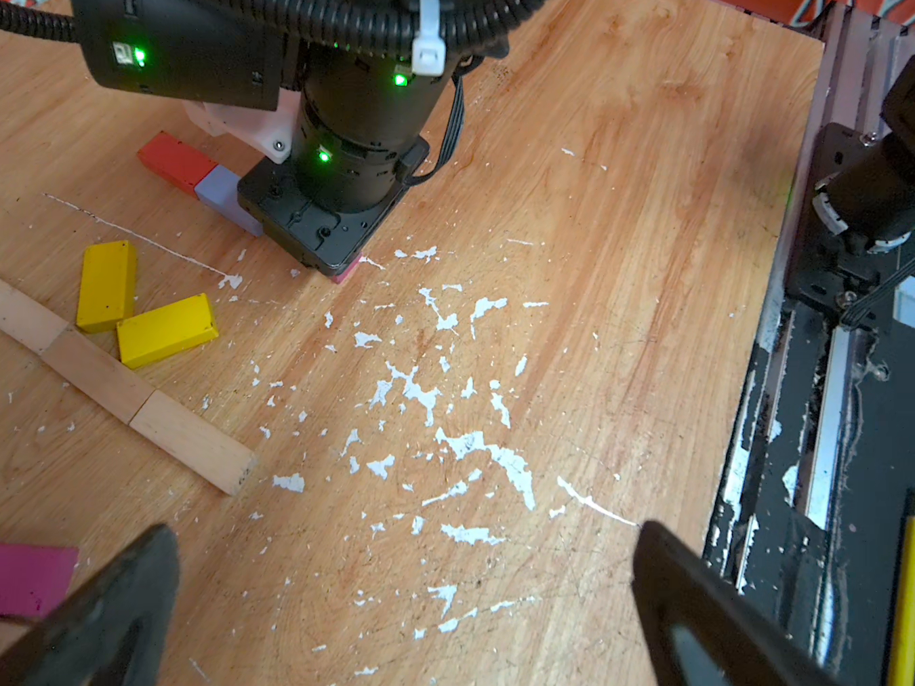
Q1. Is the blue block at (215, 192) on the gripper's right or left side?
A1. Left, no doubt.

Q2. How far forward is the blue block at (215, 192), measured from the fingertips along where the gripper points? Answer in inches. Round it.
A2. Approx. 11 in.

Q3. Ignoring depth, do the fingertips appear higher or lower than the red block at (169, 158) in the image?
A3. The fingertips are lower in the image.

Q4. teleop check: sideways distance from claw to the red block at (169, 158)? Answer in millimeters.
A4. Should be 190 mm to the left.

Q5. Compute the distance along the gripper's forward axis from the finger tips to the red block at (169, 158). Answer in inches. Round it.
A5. Roughly 12 in.

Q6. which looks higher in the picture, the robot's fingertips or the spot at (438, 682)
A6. The robot's fingertips are higher in the picture.

